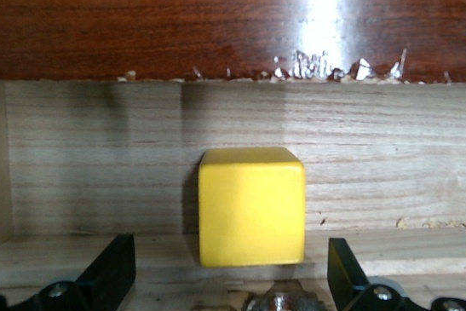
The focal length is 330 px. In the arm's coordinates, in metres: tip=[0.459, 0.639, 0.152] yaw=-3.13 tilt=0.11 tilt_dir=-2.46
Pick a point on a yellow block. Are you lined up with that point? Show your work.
Yellow block: at (250, 186)
Spot straight below the gripper: (234, 245)
Gap right in the picture: about 0.007 m
Gap up in the picture: about 0.033 m
Picture right, in the arm's axes = (cos(yaw), sin(yaw)) = (cos(-3.13), sin(-3.13)) = (-1.000, -0.012)
Picture up, in the arm's axes = (-sin(yaw), cos(yaw)) = (0.012, -1.000)
Move = gap right * picture right + gap up * picture up = 0.007 * (-1.000, -0.012) + 0.033 * (0.012, -1.000) = (-0.007, -0.033) m
New position = tip + move = (0.459, 0.639) + (-0.007, -0.033) = (0.452, 0.606) m
Length of the move = sqrt((-0.007)^2 + (-0.033)^2) = 0.034 m
Lined up (within 0.02 m)? 0.034 >= 0.02, so no
